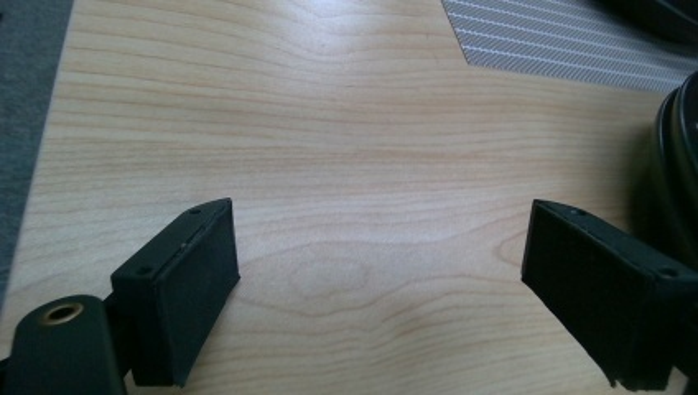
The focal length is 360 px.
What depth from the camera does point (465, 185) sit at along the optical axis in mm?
145

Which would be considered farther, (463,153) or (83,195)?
(463,153)

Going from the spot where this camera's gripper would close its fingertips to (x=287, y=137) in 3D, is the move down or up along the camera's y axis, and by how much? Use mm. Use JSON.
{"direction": "up", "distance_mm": 29}

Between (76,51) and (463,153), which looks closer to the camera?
(76,51)

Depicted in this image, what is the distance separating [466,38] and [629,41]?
160 millimetres

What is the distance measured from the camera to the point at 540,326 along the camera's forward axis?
12.7 cm

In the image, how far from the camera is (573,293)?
0.078 meters

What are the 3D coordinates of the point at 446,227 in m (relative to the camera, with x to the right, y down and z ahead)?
(0.036, 0.011, 0.132)

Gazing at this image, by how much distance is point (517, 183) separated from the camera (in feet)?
0.509

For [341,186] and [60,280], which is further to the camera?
[341,186]

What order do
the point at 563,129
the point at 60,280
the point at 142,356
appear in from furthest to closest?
the point at 563,129 > the point at 60,280 > the point at 142,356

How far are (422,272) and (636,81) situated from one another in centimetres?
22.7

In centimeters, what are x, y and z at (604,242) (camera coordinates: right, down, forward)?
(5.1, 0.9, 7.1)

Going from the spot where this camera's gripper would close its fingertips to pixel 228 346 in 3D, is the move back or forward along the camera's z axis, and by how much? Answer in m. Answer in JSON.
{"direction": "back", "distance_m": 0.021}

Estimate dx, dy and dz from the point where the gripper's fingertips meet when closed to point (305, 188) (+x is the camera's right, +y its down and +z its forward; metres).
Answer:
(-0.024, -0.011, 0.008)

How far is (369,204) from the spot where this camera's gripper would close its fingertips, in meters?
0.014

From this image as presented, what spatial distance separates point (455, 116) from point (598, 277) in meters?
0.105

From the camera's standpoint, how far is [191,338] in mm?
69

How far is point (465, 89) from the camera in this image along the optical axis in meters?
0.172

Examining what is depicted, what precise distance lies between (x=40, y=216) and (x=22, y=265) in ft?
0.043

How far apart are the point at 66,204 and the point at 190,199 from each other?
0.031 metres

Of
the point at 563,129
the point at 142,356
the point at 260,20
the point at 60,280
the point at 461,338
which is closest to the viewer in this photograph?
the point at 142,356

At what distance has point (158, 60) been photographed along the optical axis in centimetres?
12.5

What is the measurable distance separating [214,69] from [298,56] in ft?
0.114

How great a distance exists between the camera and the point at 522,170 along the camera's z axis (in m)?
0.160

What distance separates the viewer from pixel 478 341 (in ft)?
0.381

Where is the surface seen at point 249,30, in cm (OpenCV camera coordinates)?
(-4.1, -6.8, 14.5)
